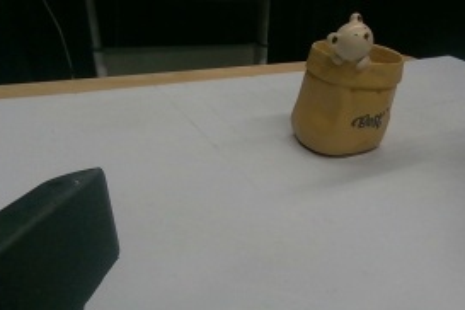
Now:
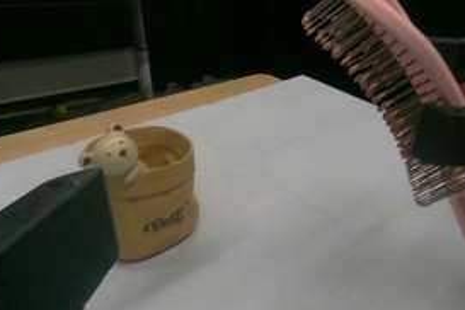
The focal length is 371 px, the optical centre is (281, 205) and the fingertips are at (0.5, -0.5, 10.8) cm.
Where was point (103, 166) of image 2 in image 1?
[345, 45]
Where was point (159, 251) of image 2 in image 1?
[353, 152]
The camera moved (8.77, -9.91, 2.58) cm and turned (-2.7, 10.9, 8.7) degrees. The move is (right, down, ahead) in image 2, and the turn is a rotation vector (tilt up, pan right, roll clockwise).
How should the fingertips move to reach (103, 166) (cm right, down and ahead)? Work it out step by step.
In image 1: (345, 45)
Lens distortion: small
Without the rotation = (345, 45) rotated by (2.7, -10.9, -8.7) degrees = (248, 23)
Disparity in x = 248 - 103 = 145 px
Pixels from centre = 248 - 281 = -33 px
Depth = (focal length * move right - pixels from centre * move ahead) / disparity = (371 * 8.77 - (-33) * 2.58) / 145 = (3253.67 - (-85.14)) / 145 = 3338.81 / 145 = 23.0 cm
Right of the camera: about -11.2 cm
Down from the camera: about -2.4 cm
Offset = (right, down, depth) - fingertips = (-11.2, -2.4, 23.0) - (0.5, -0.5, 10.8) = (-11.7, -1.9, 12.2) cm
Is that point where the fingertips would close? no
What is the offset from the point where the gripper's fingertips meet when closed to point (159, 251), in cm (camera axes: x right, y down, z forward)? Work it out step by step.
In image 1: (353, 152)
Lens distortion: small
Without the rotation = (353, 152) rotated by (2.7, -10.9, -8.7) degrees = (272, 130)
Disparity in y = 130 - 251 = -121 px
Pixels from centre = 130 - 205 = -75 px
Depth = (focal length * move down - pixels from centre * move ahead) / disparity = (371 * (-9.91) - (-75) * 2.58) / (-121) = (-3676.61 - (-193.5)) / (-121) = -3483.11 / (-121) = 28.8 cm
Right of the camera = (x - centre x) * depth / focal length = (159 - 281) * 28.8 / 371 = -9.5 cm
Down from the camera = (y - centre y) * depth / focal length = (251 - 205) * 28.8 / 371 = 3.6 cm
Offset = (right, down, depth) - fingertips = (-9.5, 3.6, 28.8) - (0.5, -0.5, 10.8) = (-10.0, 4.1, 18.0) cm
Is that point where the fingertips would close? no
